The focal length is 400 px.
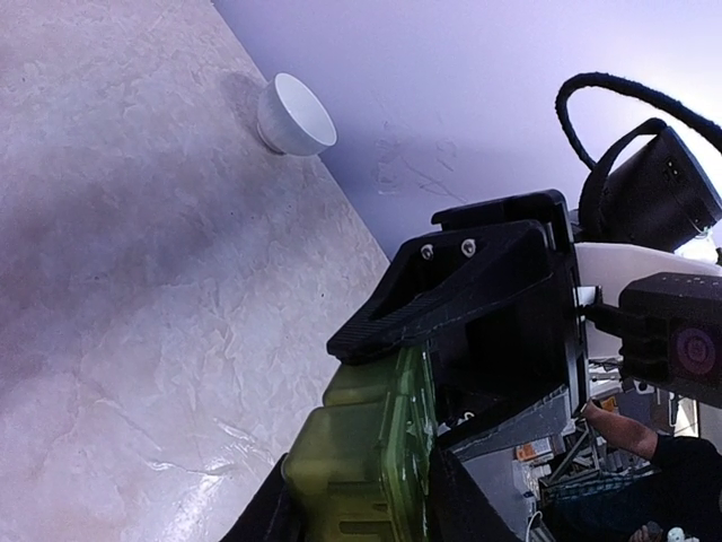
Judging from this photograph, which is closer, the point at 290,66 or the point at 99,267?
the point at 99,267

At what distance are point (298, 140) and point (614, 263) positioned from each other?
395 millimetres

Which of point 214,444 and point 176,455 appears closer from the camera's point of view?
point 176,455

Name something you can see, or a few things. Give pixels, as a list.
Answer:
- white bowl (296, 115)

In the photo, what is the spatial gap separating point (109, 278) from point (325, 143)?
12.42 inches

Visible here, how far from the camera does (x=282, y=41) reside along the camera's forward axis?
604 mm

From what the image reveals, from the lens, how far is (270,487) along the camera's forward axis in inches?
2.95

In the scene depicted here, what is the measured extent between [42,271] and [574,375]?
0.944 feet

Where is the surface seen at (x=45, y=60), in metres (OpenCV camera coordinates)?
(-0.268, -0.179, 0.228)

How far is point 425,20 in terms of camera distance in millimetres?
544

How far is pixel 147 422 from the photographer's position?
0.695 ft

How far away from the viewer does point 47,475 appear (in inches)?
5.61

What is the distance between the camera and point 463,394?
0.524ft

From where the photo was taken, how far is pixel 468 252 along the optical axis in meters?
0.140

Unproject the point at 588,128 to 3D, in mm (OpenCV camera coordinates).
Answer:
(374, -237, 558)

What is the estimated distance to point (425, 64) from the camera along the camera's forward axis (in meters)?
0.577

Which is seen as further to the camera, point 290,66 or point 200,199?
point 290,66

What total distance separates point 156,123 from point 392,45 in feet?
1.357
